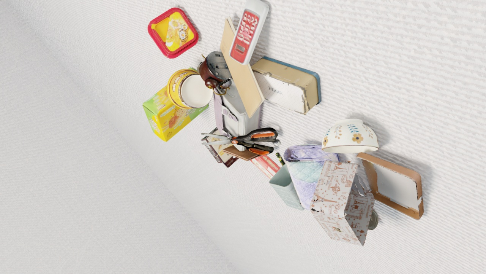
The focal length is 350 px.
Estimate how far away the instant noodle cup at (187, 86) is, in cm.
99.8
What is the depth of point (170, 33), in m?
0.938
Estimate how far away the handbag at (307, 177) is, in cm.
91.0
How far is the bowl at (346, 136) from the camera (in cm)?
72.5
